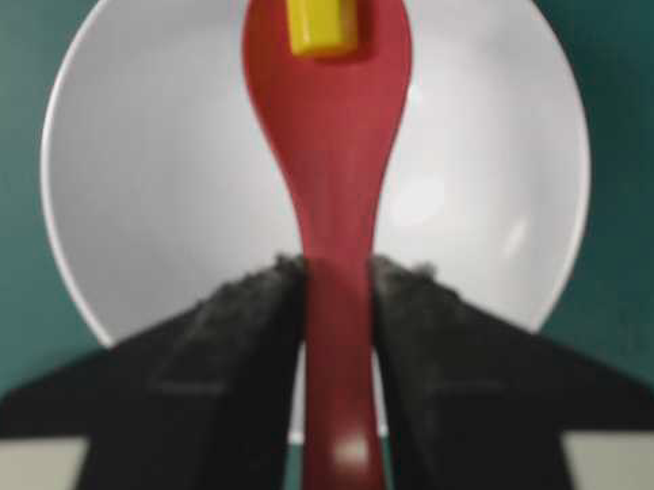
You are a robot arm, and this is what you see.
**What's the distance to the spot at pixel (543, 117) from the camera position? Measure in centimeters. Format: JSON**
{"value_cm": 26.2}

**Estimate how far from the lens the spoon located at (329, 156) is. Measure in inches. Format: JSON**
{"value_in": 6.7}

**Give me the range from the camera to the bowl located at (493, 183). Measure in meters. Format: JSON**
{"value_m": 0.288}

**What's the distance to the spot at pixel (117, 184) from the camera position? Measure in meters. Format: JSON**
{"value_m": 0.284}

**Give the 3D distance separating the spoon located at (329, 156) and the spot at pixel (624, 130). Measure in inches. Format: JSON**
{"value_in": 7.0}

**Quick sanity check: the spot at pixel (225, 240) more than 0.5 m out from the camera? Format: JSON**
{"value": false}

